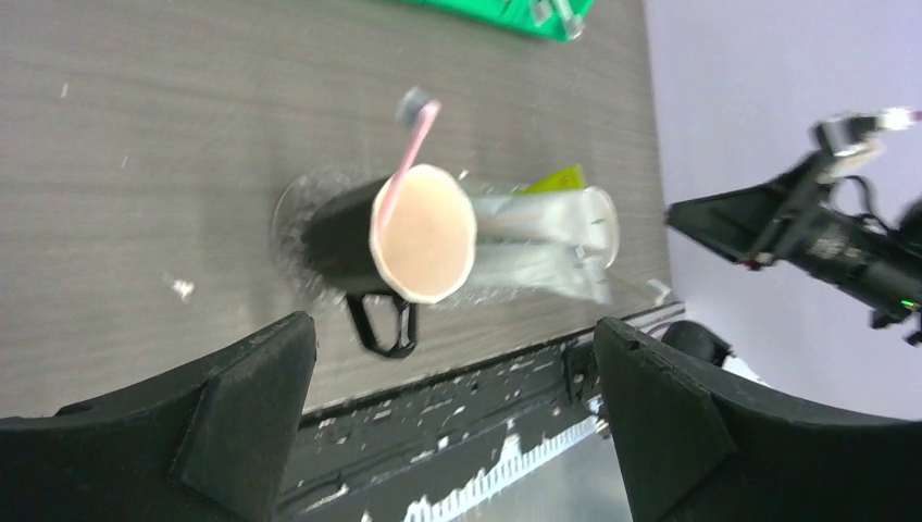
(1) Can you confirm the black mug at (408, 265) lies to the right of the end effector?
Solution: no
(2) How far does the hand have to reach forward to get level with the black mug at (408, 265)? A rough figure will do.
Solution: 0.10 m
